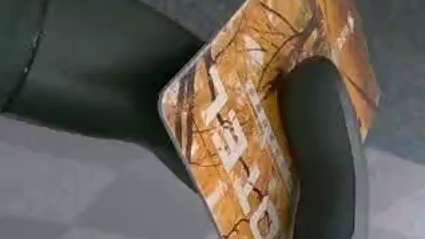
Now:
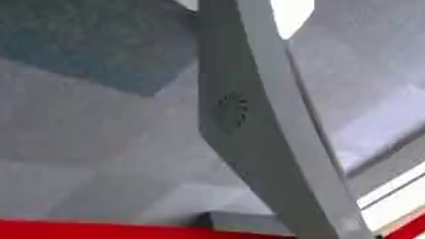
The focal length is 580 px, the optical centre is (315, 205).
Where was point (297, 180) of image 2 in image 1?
out of view
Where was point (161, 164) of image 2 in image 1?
[416, 224]
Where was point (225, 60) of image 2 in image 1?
out of view
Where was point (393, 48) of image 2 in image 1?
out of view
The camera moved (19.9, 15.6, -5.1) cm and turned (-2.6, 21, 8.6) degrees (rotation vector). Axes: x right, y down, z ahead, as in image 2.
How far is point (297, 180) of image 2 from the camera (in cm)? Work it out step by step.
In image 1: out of view, so can't triangulate
Depth by eye ≈ 124.3 cm
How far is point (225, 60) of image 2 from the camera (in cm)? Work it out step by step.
In image 1: out of view, so can't triangulate
Depth by eye ≈ 135.9 cm
